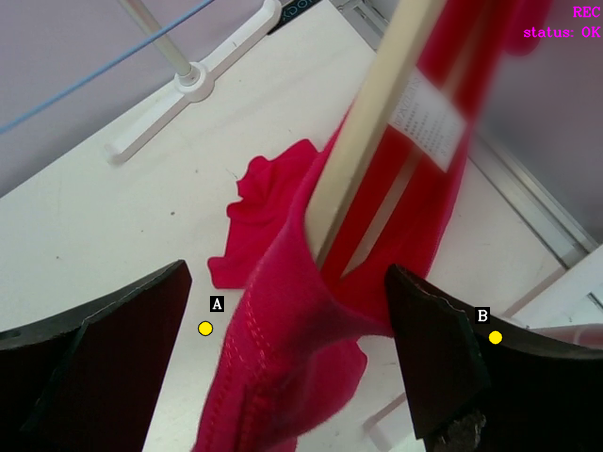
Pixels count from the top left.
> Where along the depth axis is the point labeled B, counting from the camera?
It's roughly 3.0 inches from the lens.
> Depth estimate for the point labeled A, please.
Estimated at 20.0 inches.
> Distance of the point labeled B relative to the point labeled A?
Estimated: 18.8 inches.
